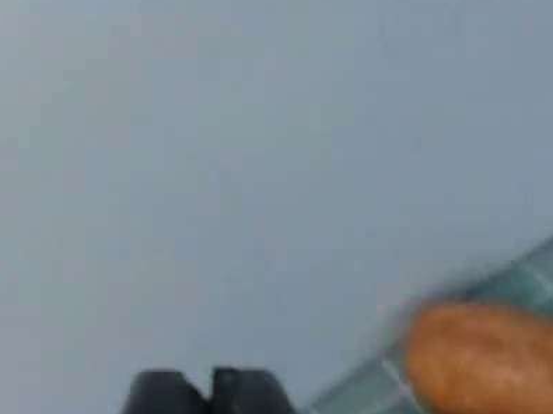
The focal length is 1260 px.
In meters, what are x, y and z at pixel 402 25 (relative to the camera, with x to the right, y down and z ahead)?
(0.048, -0.070, 0.488)

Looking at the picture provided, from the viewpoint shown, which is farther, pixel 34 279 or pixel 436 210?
pixel 436 210

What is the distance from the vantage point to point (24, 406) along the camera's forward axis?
0.512 metres

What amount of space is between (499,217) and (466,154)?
0.062m

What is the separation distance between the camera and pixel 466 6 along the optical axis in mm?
503

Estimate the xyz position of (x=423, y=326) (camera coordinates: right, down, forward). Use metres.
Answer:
(0.069, 0.057, 0.612)

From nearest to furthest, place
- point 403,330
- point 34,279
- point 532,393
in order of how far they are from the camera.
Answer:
point 34,279
point 532,393
point 403,330

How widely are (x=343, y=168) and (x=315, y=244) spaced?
42 mm

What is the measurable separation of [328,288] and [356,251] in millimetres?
23

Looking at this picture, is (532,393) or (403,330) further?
(403,330)

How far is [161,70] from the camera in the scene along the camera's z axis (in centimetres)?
43.3

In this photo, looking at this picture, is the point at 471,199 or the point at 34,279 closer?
the point at 34,279

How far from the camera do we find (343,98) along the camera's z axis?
49.5cm

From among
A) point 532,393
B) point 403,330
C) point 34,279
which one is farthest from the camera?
point 403,330

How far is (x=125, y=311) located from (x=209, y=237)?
0.148 feet

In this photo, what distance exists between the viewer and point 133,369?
53.5 centimetres

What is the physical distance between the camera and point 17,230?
445 mm

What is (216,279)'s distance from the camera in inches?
20.75

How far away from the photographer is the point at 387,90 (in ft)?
1.668

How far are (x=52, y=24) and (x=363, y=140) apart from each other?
6.65 inches

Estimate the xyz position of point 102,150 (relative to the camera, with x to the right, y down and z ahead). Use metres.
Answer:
(-0.061, -0.020, 0.442)

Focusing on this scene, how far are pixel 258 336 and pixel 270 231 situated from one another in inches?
2.62

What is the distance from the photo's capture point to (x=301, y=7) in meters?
0.450
